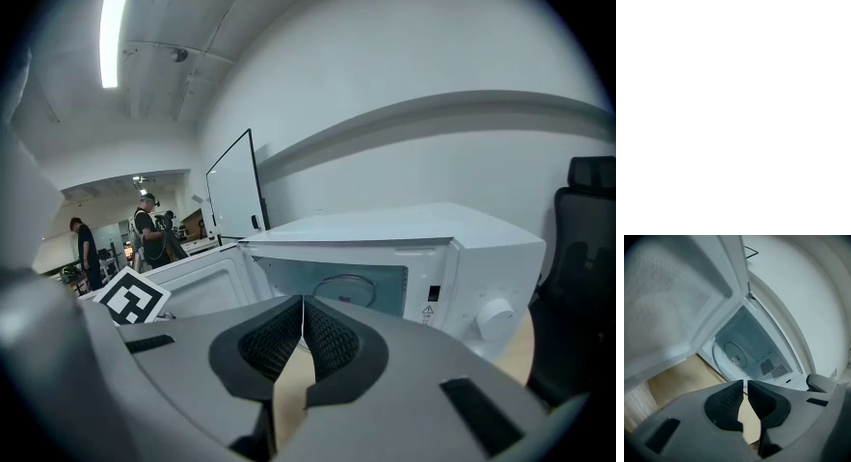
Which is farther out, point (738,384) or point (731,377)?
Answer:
point (731,377)
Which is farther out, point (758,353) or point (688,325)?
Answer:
point (758,353)
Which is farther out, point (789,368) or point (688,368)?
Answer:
point (789,368)
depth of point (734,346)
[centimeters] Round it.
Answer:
43 centimetres
